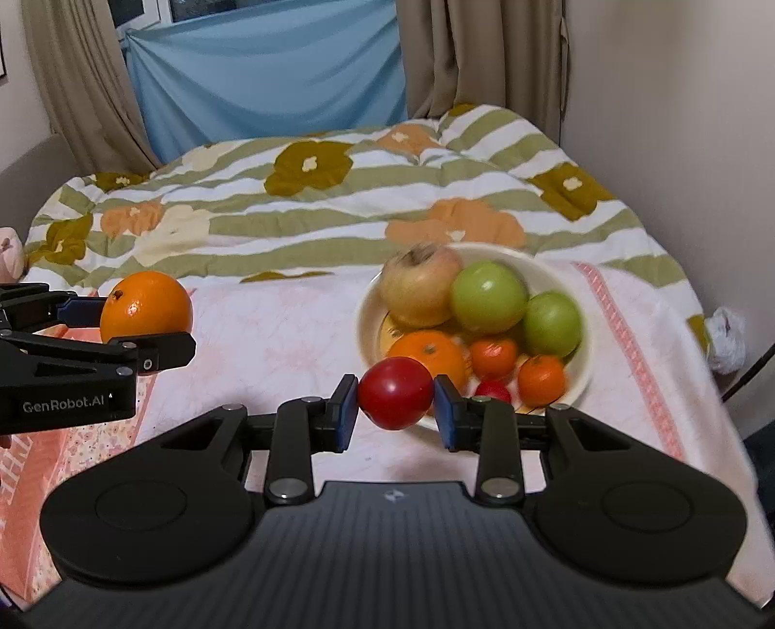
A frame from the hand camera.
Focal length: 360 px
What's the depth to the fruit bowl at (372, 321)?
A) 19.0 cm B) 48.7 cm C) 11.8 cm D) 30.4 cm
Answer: D
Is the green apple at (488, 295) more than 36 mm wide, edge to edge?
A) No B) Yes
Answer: B
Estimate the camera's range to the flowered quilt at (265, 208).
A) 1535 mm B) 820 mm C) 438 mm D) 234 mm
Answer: B
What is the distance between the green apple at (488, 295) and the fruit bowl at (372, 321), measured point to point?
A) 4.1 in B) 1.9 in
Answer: A
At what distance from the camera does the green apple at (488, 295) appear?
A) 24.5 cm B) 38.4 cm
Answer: A
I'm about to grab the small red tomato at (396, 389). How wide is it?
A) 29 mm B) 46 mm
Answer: A
